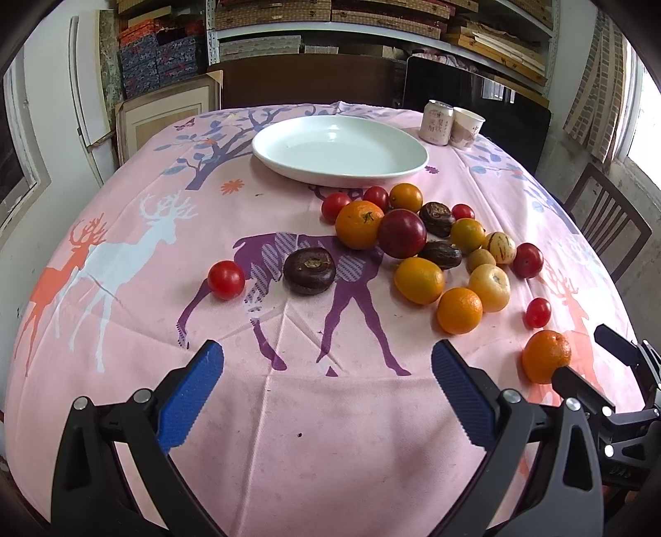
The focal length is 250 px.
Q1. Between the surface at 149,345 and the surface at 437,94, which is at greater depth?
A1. the surface at 437,94

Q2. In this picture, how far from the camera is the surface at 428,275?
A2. about 18 cm

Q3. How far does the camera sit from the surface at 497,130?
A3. about 113 cm

